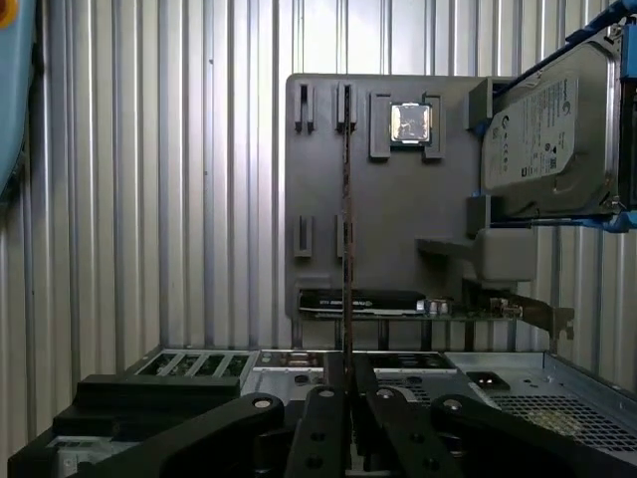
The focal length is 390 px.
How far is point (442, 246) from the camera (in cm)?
28.1
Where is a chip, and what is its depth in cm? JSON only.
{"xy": [410, 121], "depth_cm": 32.9}
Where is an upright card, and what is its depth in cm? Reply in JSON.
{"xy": [398, 304], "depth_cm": 27.5}
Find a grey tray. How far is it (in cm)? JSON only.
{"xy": [328, 179], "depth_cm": 34.1}
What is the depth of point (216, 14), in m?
0.341
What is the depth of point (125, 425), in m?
0.198
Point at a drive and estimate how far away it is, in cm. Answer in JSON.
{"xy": [541, 129], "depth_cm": 25.5}
